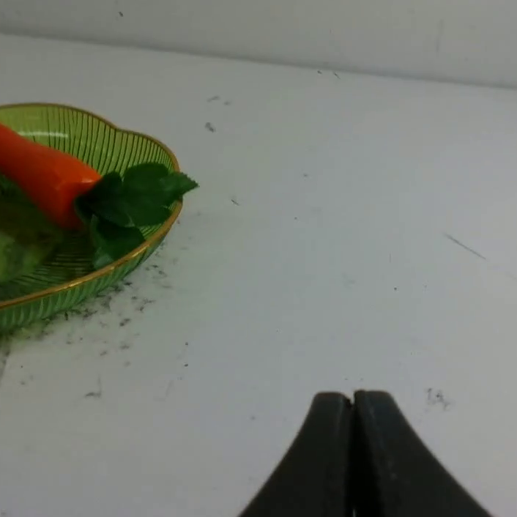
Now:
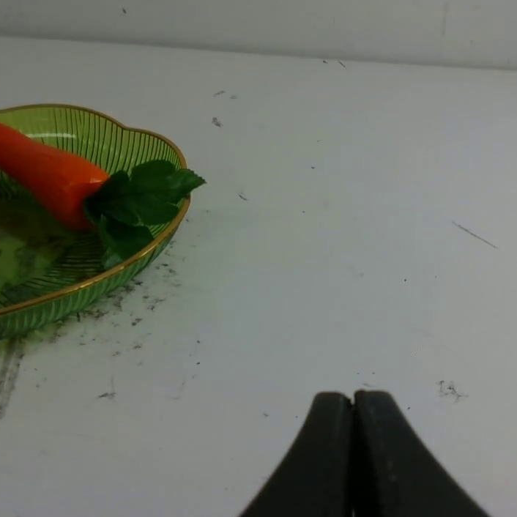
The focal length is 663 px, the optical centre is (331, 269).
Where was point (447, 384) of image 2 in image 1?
[435, 392]
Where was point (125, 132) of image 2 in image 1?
[118, 134]
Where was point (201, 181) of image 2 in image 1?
[194, 184]
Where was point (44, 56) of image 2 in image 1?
[38, 56]
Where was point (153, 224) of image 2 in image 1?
[144, 225]
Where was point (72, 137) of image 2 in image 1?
[65, 136]
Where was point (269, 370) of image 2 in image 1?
[258, 375]
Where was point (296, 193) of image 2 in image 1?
[289, 200]
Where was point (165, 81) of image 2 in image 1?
[160, 85]
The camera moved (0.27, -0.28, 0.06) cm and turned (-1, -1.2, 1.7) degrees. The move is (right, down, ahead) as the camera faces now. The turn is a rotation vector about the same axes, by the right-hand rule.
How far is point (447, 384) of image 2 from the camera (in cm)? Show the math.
Same point in image 1: (435, 392)
Lens distortion: small
Corrected for the turn = (435, 392) rotated by (1, 1.2, -1.7) degrees = (452, 377)
Disparity in y = 377 - 384 = -7 px, too small to triangulate
Depth ≈ 33.2 cm
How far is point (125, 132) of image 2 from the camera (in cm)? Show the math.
Same point in image 1: (118, 134)
Lens distortion: small
Corrected for the turn = (118, 134) rotated by (1, 1.2, -1.7) degrees = (128, 129)
Disparity in x = 128 - 125 = 3 px, too small to triangulate
Depth ≈ 45.9 cm
